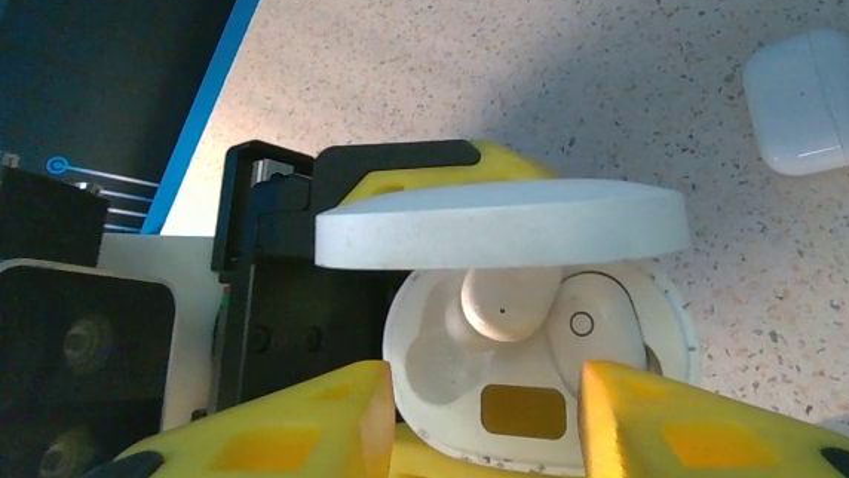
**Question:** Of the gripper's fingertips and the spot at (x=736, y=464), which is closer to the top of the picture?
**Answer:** The gripper's fingertips are nearer the top of the picture than the spot at (x=736, y=464).

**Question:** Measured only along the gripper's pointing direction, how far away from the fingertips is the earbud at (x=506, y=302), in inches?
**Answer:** It's 0.6in.

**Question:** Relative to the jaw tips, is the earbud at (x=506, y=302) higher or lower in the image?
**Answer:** In the image, the earbud at (x=506, y=302) appears higher than the jaw tips.

